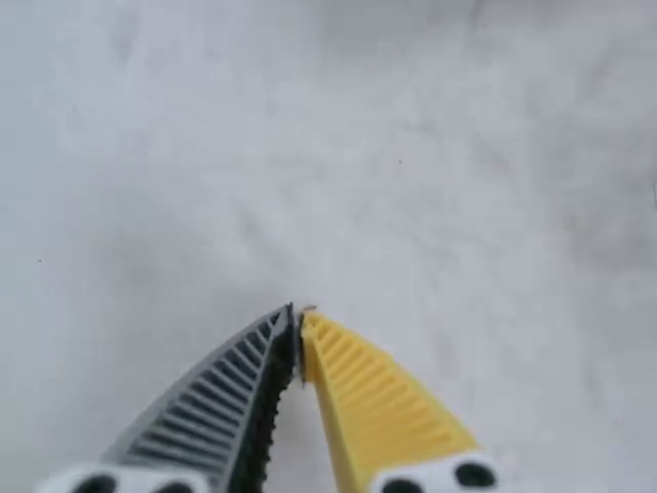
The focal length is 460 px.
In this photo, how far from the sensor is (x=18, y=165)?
0.673 ft

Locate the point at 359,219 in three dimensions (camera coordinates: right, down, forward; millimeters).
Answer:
(10, -10, 158)

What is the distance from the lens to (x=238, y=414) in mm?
92

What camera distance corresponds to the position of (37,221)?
0.653 ft

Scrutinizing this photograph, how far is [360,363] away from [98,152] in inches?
5.92

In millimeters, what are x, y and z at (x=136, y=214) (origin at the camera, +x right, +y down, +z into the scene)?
(-78, -13, 185)

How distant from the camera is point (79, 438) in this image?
0.180 m

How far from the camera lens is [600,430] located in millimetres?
131

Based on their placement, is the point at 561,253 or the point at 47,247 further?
the point at 47,247

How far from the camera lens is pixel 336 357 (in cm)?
11.3

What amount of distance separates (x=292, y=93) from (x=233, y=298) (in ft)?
0.256

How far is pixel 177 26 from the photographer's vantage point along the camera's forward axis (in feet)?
0.616

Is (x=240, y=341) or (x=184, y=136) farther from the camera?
(x=184, y=136)

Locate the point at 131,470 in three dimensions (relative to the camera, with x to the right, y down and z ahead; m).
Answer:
(-0.032, 0.036, 0.075)

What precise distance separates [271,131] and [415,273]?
7.4 cm

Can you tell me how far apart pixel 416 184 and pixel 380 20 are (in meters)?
0.062

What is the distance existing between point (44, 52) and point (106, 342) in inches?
5.25

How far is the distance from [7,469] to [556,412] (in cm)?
20.7

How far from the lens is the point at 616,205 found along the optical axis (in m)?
0.138

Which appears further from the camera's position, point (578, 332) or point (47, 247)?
point (47, 247)

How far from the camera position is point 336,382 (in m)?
0.104
